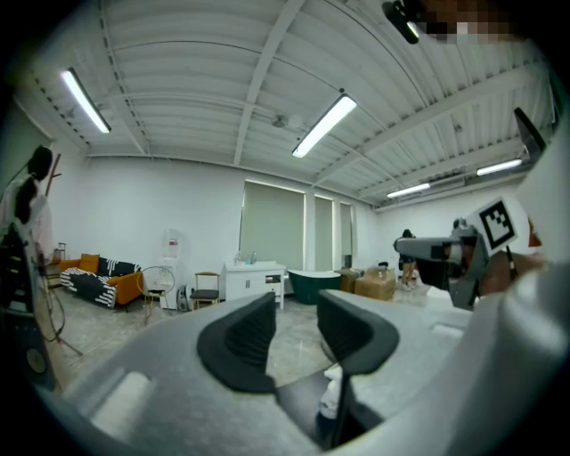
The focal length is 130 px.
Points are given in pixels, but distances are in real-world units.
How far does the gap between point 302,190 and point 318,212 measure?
734mm

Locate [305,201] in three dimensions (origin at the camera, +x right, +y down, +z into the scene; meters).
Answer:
(0.316, -0.636, 3.425)

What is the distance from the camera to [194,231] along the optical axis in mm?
2138

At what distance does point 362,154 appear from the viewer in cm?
197.7

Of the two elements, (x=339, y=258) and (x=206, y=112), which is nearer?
(x=206, y=112)

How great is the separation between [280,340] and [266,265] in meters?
1.240

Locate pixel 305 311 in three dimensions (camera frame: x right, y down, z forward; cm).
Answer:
(21.3, 147.8, 211.6)

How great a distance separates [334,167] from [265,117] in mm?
1677

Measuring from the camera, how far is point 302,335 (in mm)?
1458

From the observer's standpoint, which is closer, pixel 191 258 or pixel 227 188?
pixel 191 258

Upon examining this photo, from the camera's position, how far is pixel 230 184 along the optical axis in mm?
2558

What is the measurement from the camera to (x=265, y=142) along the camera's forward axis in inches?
81.37

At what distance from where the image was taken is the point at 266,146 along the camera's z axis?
2.167 metres

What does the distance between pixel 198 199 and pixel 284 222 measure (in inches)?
73.31

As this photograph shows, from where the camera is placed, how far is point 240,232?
257.0cm

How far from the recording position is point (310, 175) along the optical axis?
3167mm

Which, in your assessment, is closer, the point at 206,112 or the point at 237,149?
the point at 206,112
